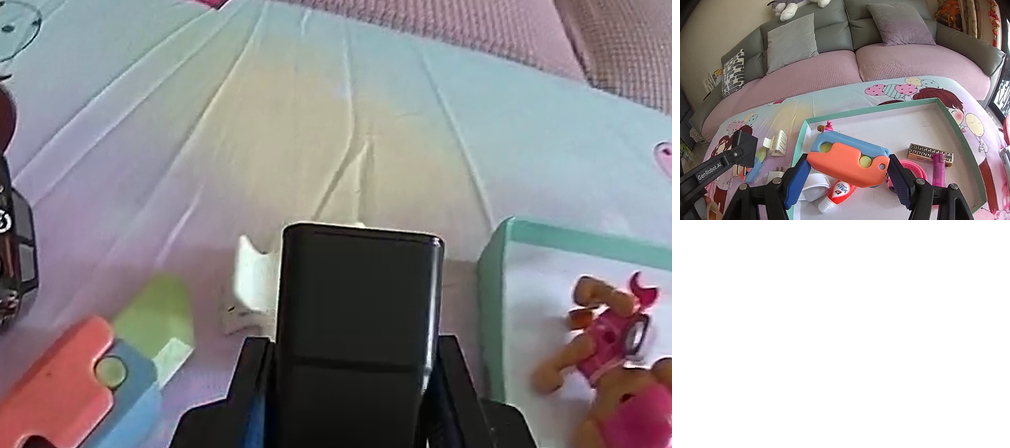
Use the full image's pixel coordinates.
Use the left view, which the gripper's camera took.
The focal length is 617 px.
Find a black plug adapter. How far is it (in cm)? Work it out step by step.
Location: (354, 362)
Endpoints: (276, 362), (430, 376)
Size in pixels = sqrt((430 - 276)**2 + (376 - 362)**2) = 155 px
Actual size ~ 2.7 cm
Distance = focal length * actual size / size in pixels = 617 * 2.7 / 155 = 10.7 cm
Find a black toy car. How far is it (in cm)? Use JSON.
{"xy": [2, 251], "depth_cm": 18.3}
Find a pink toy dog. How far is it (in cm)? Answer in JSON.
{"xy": [617, 370], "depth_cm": 20.9}
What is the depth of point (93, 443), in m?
0.165
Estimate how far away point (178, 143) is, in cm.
26.4
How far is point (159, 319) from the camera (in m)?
0.202
